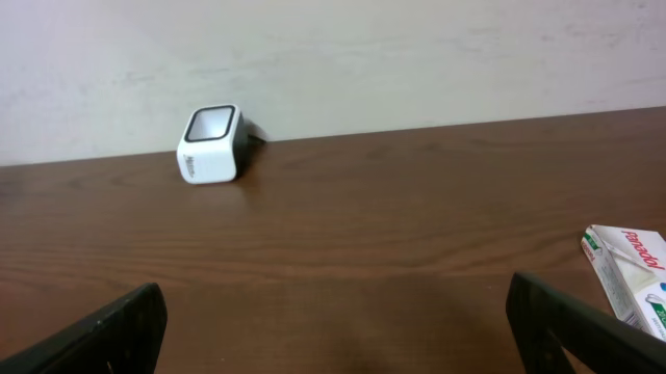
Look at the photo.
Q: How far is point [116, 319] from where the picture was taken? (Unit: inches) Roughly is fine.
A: 3 in
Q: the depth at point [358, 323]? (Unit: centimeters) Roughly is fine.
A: 27 cm
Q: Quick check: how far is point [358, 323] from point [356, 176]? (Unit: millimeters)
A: 230 mm
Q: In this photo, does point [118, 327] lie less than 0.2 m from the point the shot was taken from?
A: yes
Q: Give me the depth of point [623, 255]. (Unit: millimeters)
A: 260 mm
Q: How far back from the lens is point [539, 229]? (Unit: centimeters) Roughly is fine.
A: 34 cm
